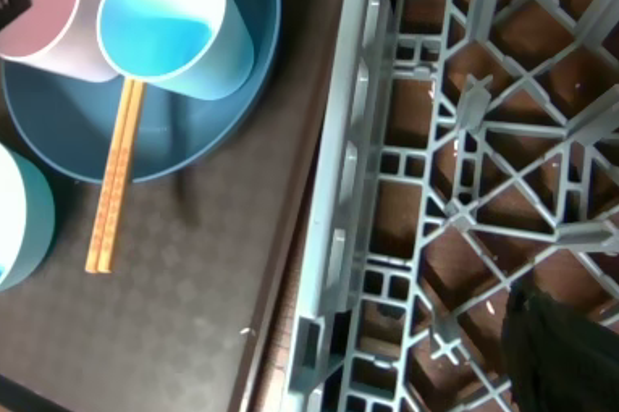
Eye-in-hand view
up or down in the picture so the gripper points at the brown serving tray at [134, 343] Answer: down
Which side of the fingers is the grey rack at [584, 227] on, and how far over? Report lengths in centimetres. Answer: right 16.3
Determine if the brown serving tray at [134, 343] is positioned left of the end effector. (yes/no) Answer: Yes
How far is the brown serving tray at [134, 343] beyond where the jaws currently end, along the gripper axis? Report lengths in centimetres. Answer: 18.7
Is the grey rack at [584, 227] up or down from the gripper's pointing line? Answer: down
